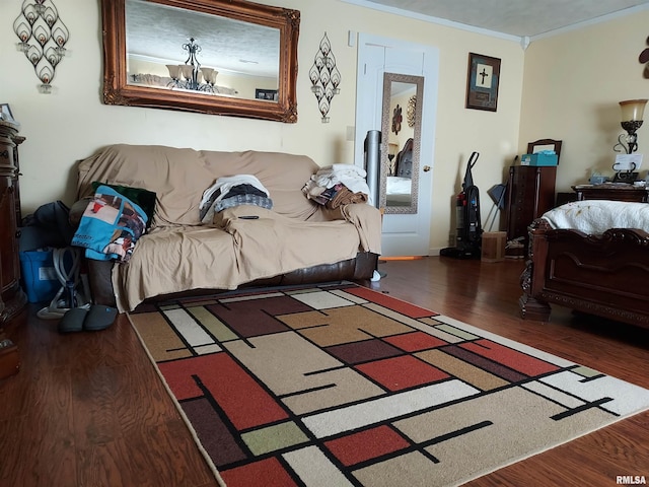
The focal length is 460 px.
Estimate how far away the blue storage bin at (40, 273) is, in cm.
275.4
